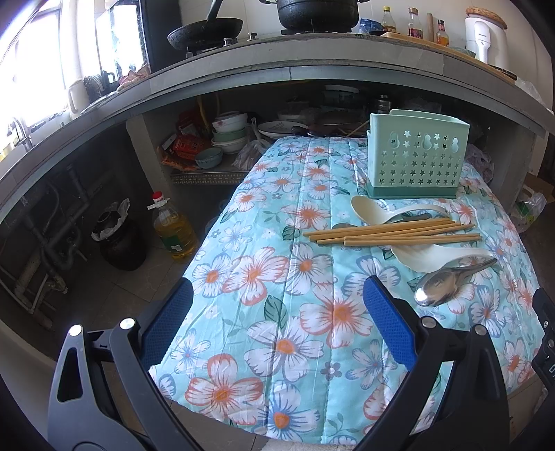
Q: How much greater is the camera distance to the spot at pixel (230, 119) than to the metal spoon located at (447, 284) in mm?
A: I'd say 553 mm.
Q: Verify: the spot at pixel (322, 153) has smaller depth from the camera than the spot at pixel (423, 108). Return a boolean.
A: true
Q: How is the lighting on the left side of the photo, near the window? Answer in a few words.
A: Very bright, overexposed daylight
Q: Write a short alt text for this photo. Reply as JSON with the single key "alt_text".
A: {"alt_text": "A kitchen table with a floral cloth, holding a green perforated basket, wooden sticks and spoons, with black gripper fingers in the foreground."}
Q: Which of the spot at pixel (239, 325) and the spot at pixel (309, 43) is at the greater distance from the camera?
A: The spot at pixel (309, 43), by depth.
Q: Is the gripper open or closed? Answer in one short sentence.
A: The gripper is open.
